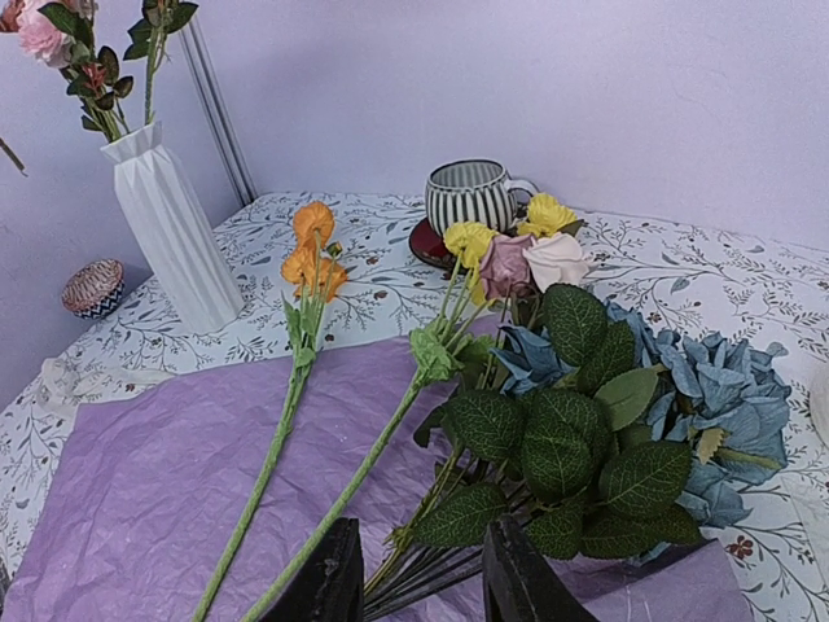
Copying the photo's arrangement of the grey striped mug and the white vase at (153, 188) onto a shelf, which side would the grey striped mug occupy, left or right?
right
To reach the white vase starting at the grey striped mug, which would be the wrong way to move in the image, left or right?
right
